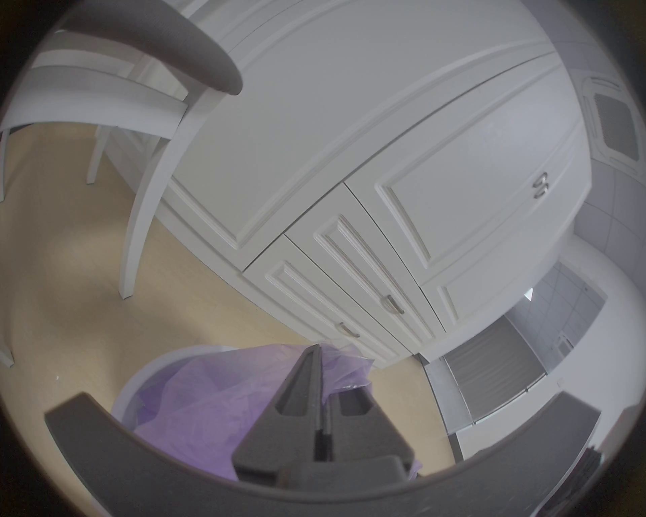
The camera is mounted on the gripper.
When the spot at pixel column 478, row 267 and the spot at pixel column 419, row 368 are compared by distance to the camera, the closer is the spot at pixel column 478, row 267.
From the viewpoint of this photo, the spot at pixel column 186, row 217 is 39 cm away.
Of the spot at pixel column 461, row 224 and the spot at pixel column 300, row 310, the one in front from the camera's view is the spot at pixel column 461, row 224.
